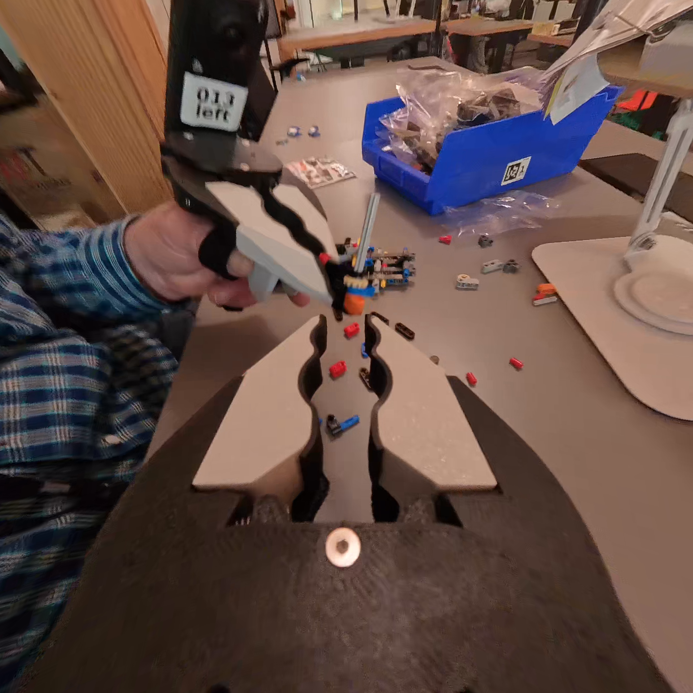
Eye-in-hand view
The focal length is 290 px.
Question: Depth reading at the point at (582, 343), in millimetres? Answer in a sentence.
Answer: The distance from the camera to the point at (582, 343) comes out to 255 mm.

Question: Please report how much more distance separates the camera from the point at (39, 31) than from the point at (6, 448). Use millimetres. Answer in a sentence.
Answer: Taking the point at (6, 448) as the reference, the point at (39, 31) is farther away by 282 mm.

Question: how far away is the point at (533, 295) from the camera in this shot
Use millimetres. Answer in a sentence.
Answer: Along the camera's viewing axis, the point at (533, 295) is 299 mm out.

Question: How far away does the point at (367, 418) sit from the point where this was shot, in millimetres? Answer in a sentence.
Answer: The estimated depth of the point at (367, 418) from the camera is 229 mm.

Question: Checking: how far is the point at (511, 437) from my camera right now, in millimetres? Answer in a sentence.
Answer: The camera is separated from the point at (511, 437) by 74 mm.

